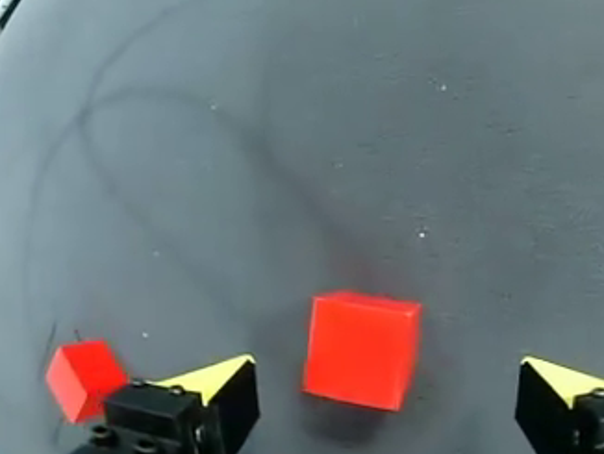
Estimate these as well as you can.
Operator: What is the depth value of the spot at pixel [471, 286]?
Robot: 127 mm
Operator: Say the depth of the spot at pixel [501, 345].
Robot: 121 mm
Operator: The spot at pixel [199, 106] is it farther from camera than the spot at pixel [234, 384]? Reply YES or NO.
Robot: YES
